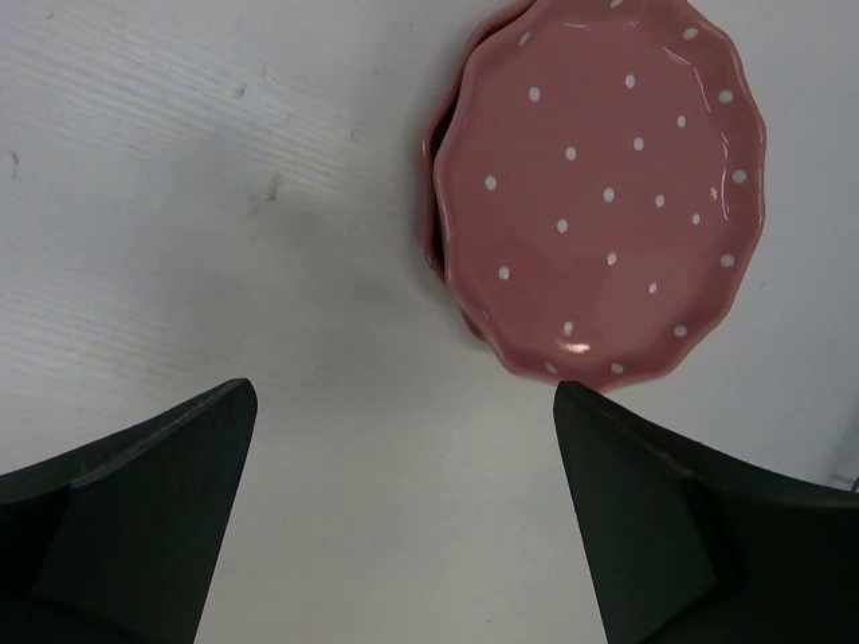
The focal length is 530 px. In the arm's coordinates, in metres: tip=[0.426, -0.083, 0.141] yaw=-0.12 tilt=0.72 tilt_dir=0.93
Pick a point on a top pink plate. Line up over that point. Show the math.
Top pink plate: at (600, 161)
Going straight down, the gripper lands at: (316, 303)
Error right in the picture: about 0.138 m
Error up in the picture: about 0.068 m
Picture right, in the arm's axes = (cos(yaw), sin(yaw)) = (cos(-0.12), sin(-0.12)) = (0.993, -0.120)
Picture up, in the arm's axes = (-sin(yaw), cos(yaw)) = (0.120, 0.993)
Move = error right * picture right + error up * picture up = 0.138 * (0.993, -0.120) + 0.068 * (0.120, 0.993) = (0.145, 0.051) m
New position = tip + move = (0.426, -0.083) + (0.145, 0.051) = (0.571, -0.032) m
Distance to move = sqrt(0.145^2 + 0.051^2) = 0.154 m
Lined up before moving (within 0.02 m)? 0.154 >= 0.02, so no
